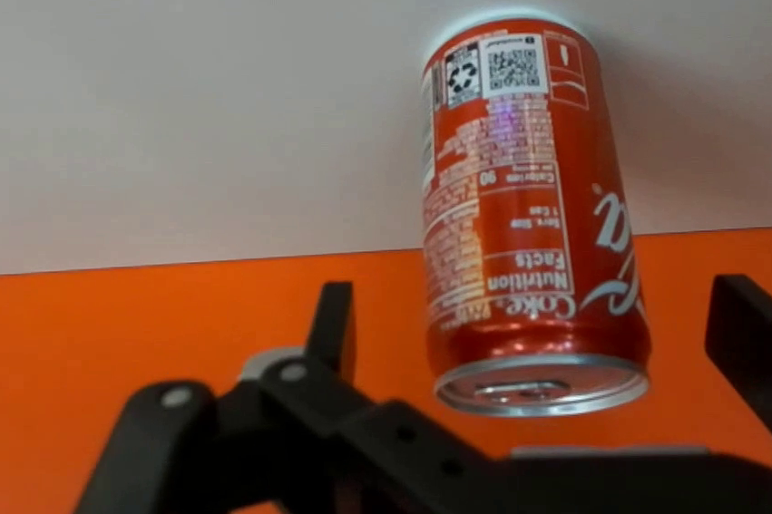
The can is approximately 5.6 cm in width.
Taking its longest dimension, the can measures about 11.6 cm.
The distance from the camera to the can comes out to 17.4 cm.
